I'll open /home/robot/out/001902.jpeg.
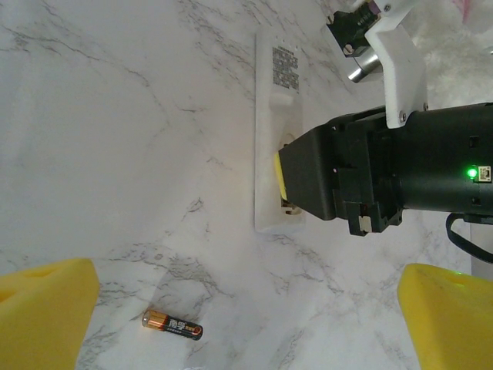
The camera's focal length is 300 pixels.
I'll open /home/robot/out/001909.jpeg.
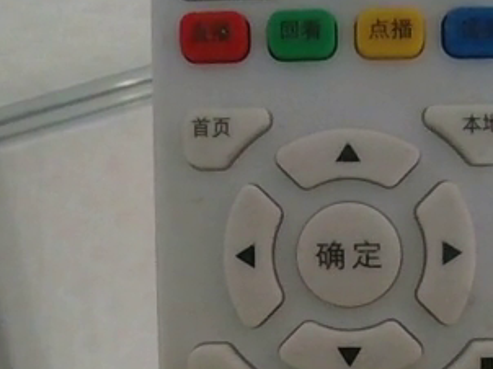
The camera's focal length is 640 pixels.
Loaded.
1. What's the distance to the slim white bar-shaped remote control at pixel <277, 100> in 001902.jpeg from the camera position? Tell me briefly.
It's roughly 25.9 cm from the lens.
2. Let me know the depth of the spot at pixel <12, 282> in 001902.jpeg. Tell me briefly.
It's about 7.5 cm away.
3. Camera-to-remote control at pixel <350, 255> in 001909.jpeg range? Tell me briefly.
Somewhere near 7.3 cm.
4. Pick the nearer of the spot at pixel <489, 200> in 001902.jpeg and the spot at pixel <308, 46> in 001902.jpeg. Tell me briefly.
Going with the spot at pixel <489, 200> in 001902.jpeg.
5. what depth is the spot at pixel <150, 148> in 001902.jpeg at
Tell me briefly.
Depth: 20.4 cm.
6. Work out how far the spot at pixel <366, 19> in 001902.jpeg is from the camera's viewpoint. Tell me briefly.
15.3 cm or so.
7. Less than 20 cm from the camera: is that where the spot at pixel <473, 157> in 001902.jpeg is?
Yes.
